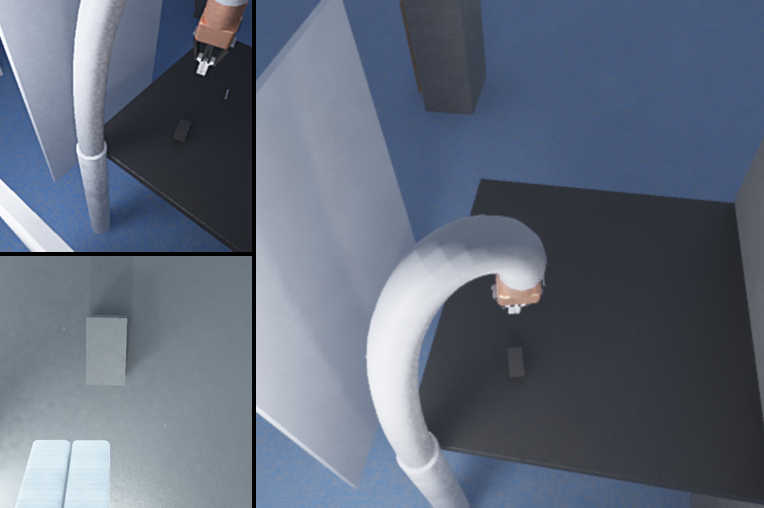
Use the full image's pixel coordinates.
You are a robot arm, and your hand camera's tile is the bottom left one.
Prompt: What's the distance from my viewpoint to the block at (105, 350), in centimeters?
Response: 32.1

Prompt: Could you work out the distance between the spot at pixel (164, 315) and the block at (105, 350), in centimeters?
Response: 6.8

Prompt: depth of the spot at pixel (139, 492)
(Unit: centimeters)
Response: 39.2

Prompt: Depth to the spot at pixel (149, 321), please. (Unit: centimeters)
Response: 35.0

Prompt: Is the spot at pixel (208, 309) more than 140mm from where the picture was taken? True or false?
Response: true

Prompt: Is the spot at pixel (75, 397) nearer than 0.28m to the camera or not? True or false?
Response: false

